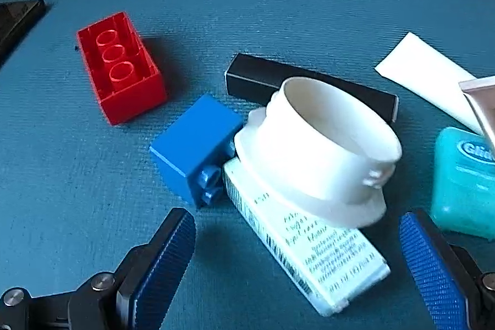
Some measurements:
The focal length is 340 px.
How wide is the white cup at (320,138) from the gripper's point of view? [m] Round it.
0.05 metres.
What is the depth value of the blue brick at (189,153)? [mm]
112 millimetres.
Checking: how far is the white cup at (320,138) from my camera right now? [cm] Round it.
10 centimetres.
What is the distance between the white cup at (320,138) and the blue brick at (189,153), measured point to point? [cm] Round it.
5 centimetres.
